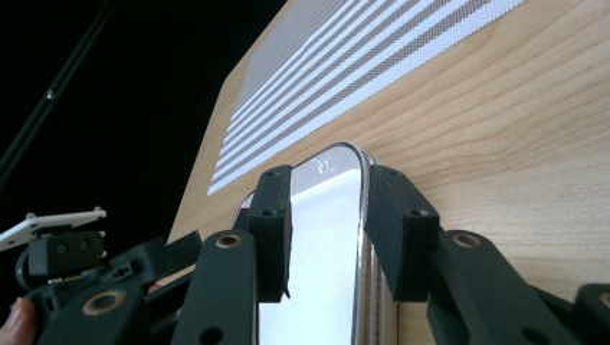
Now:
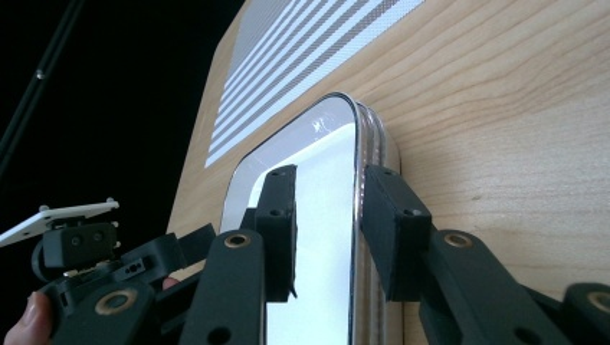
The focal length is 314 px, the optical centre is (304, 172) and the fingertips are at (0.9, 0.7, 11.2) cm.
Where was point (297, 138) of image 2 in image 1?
[304, 176]
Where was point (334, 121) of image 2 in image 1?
[339, 166]
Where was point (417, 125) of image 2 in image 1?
[415, 173]
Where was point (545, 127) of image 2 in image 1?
[525, 184]
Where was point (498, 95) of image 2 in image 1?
[485, 153]
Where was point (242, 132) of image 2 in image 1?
[248, 164]
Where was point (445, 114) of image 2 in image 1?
[439, 165]
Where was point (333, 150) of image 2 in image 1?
[337, 191]
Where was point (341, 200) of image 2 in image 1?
[345, 237]
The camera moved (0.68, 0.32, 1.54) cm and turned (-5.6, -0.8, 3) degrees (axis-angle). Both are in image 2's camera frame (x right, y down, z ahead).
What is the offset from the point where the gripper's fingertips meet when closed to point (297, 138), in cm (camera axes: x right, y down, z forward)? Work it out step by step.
Match in image 1: (304, 176)
Lens distortion: small, but the parallax is too slight for a reliable depth
Depth ≈ 19.3 cm
Right of the camera = (x - centre x) * depth / focal length = (297 - 304) * 19.3 / 314 = -0.4 cm
Down from the camera = (y - centre y) * depth / focal length = (138 - 172) * 19.3 / 314 = -2.1 cm
From the fingertips = (right, down, depth) - fingertips = (-0.4, -2.1, 19.3) - (0.9, 0.7, 11.2) = (-1.3, -2.8, 8.1) cm
Between the fingers? no
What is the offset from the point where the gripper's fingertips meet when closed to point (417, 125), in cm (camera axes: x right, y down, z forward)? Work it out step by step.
Match in image 1: (415, 173)
Lens distortion: small
With the camera's turn undone = (415, 173) rotated by (5.6, 0.8, -3) degrees = (420, 136)
Shift in y = 136 - 125 = 11 px
Pixels from centre = 136 - 172 = -36 px
Depth = (focal length * move down - pixels from centre * move ahead) / shift = (314 * 0.32 - (-36) * 1.54) / 11 = (100.48 - (-55.44)) / 11 = 155.92 / 11 = 14.2 cm
Right of the camera = (x - centre x) * depth / focal length = (417 - 304) * 14.2 / 314 = 5.1 cm
Down from the camera = (y - centre y) * depth / focal length = (125 - 172) * 14.2 / 314 = -2.1 cm
From the fingertips = (right, down, depth) - fingertips = (5.1, -2.1, 14.2) - (0.9, 0.7, 11.2) = (4.2, -2.8, 3.0) cm
Between the fingers? no
